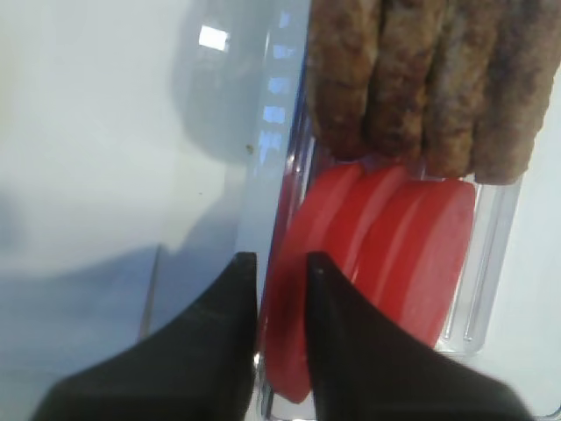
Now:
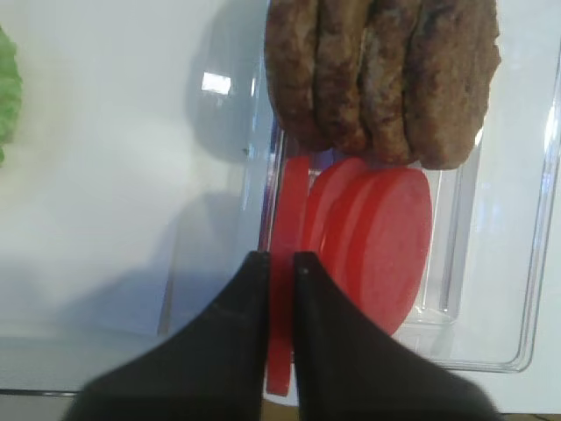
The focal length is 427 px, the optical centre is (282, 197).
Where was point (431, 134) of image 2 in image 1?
[507, 150]
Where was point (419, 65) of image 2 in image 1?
[512, 58]
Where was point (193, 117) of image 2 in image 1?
[182, 101]
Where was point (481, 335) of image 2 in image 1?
[504, 363]
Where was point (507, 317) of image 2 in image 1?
[532, 343]
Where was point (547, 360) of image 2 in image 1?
out of view
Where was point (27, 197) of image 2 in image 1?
out of view
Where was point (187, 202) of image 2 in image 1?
[171, 213]
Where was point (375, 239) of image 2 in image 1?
[421, 280]
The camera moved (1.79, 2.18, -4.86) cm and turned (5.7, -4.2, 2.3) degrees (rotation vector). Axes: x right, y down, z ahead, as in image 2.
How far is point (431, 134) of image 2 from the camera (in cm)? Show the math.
Same point in image 1: (507, 150)
Lens distortion: small
Without the rotation = (507, 150) rotated by (-5.7, 4.2, -2.3) degrees = (546, 182)
Parallax in x = 546 - 431 = 115 px
Pixels from centre = 546 - 282 = 264 px
Depth = (focal length * move right - pixels from centre * move ahead) / parallax = (427 * 1.79 - 264 * (-4.86)) / 115 = (764.33 - (-1283.04)) / 115 = 2047.37 / 115 = 17.8 cm
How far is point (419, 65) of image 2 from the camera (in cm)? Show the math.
Same point in image 1: (512, 58)
Lens distortion: small
Without the rotation = (512, 58) rotated by (-5.7, 4.2, -2.3) degrees = (542, 89)
Parallax in x = 542 - 419 = 123 px
Pixels from centre = 542 - 282 = 260 px
Depth = (focal length * move right - pixels from centre * move ahead) / parallax = (427 * 1.79 - 260 * (-4.86)) / 123 = (764.33 - (-1263.6)) / 123 = 2027.93 / 123 = 16.5 cm
